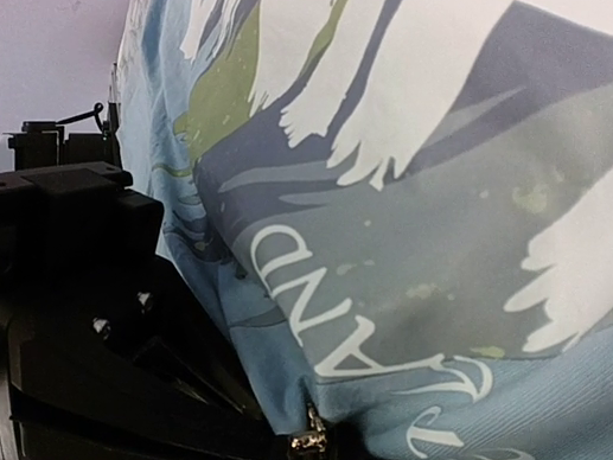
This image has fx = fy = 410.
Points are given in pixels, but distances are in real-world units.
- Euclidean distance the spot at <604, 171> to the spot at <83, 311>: 11 cm
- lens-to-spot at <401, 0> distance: 7 cm
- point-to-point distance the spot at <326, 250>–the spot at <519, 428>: 5 cm
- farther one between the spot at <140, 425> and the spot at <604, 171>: The spot at <140, 425>
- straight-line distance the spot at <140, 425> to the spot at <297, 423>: 4 cm
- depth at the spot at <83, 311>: 9 cm
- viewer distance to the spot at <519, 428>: 5 cm
